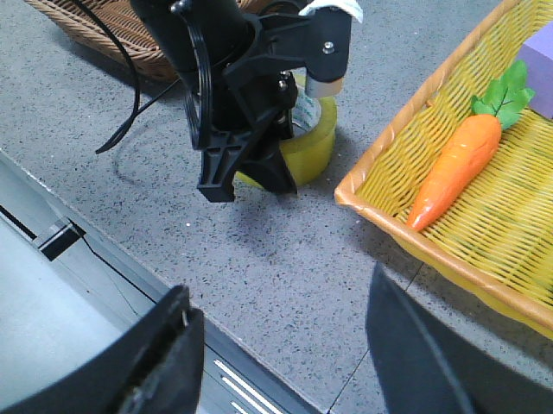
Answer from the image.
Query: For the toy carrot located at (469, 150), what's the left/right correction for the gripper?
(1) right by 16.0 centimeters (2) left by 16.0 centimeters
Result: (1)
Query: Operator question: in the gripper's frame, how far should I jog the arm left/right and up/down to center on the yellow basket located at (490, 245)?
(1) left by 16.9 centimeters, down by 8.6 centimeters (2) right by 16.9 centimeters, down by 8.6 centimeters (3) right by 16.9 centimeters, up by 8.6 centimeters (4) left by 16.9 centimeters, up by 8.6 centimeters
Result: (2)
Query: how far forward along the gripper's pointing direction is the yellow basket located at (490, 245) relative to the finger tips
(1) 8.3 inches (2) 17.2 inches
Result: (1)
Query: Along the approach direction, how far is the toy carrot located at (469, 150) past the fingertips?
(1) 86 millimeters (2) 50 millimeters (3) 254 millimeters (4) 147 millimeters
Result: (3)
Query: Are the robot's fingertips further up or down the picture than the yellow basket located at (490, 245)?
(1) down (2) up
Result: (1)
